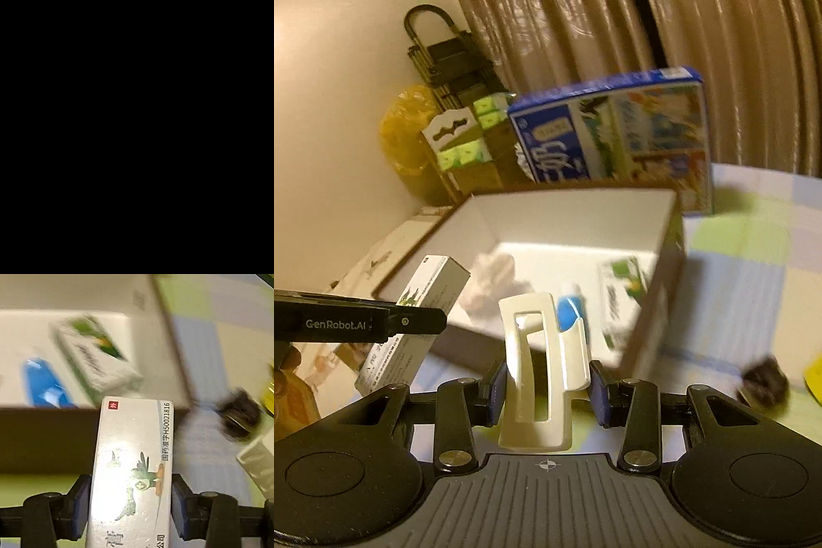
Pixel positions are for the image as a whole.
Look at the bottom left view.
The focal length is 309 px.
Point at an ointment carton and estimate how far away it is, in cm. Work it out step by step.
Position in the image: (129, 479)
Endpoints: (92, 480), (170, 483)
Size in the image = sqrt((170 - 92)^2 + (483 - 480)^2) = 78 px
Physical size: about 3.4 cm
Depth = focal length * physical size / size in the image = 309 * 3.4 / 78 = 13.5 cm
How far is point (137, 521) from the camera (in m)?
0.124
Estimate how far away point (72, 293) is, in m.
0.393
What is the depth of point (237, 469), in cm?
32.9
